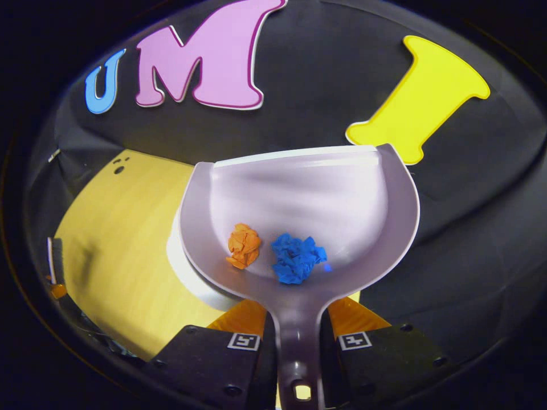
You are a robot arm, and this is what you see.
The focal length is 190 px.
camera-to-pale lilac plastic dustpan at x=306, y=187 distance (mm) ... 153
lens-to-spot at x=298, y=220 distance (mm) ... 148
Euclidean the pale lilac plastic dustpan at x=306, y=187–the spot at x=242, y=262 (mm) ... 90
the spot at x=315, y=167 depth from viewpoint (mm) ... 153
